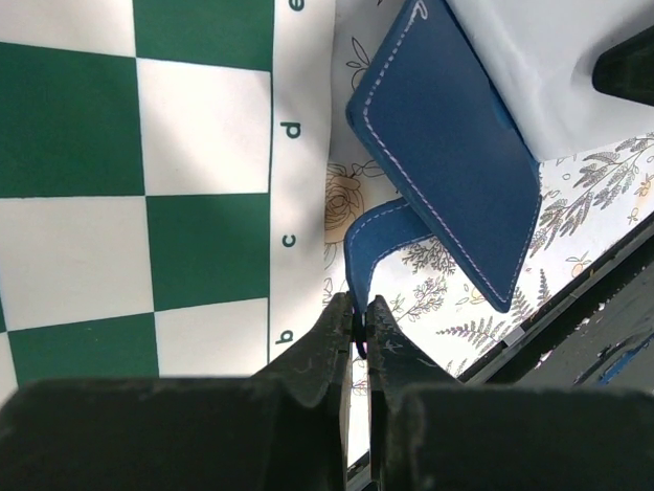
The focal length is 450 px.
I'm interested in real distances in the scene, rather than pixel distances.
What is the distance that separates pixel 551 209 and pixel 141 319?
0.610 ft

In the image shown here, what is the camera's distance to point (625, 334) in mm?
278

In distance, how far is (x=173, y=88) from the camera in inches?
5.05

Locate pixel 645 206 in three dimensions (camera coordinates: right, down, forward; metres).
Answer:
(0.186, -0.023, 0.246)

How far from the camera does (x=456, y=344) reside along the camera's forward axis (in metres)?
0.212

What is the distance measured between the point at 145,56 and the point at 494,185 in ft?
0.379

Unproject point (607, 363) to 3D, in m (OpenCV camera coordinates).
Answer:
(0.185, 0.078, 0.280)

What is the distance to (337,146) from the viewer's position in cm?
15.5

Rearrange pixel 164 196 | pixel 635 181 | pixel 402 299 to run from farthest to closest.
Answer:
1. pixel 635 181
2. pixel 402 299
3. pixel 164 196

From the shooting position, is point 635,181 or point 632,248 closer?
point 635,181

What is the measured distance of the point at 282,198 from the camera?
15.1cm

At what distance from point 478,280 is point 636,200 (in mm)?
162

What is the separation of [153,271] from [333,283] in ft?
0.208

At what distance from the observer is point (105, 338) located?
0.463 ft

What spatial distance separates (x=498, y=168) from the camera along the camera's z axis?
0.158m

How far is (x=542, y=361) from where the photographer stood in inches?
9.68

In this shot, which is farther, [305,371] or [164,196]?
[164,196]

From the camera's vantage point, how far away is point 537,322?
9.49 inches

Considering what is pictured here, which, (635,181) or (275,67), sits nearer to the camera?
(275,67)

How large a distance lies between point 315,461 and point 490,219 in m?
0.120

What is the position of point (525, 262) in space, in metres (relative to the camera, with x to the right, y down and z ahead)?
(0.099, 0.008, 0.216)

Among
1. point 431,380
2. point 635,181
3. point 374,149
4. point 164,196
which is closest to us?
point 431,380

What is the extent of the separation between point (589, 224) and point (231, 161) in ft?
0.630
